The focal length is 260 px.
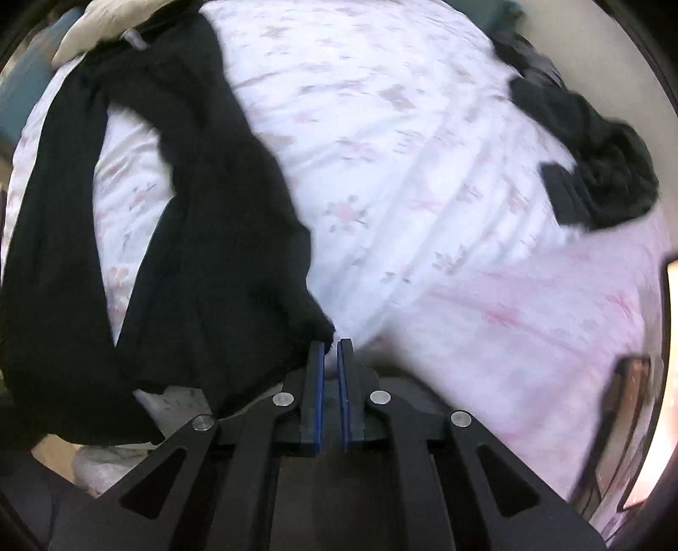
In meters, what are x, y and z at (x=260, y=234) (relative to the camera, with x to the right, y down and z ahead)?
(-0.062, -0.044, 0.230)

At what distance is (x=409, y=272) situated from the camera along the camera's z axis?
0.260 m

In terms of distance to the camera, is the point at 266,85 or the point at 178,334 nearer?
the point at 178,334

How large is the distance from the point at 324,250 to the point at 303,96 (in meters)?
0.227

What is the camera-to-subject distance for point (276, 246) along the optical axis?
22.9 centimetres

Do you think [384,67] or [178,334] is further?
[384,67]

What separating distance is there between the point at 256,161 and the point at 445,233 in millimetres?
222

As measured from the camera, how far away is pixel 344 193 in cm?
26.9

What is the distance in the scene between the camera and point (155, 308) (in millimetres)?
219

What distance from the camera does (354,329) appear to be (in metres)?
0.244

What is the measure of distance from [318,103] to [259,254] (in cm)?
23.0

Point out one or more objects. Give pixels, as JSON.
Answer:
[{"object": "dark garment", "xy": [601, 165]}]

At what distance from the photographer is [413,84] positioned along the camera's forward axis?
1.060 ft

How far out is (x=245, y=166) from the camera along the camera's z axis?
0.240 meters

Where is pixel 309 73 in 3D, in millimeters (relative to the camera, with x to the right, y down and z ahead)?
(-30, -317, 301)

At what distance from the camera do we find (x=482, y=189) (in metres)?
0.296

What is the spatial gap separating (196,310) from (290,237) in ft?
0.359

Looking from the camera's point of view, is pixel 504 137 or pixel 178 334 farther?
pixel 504 137
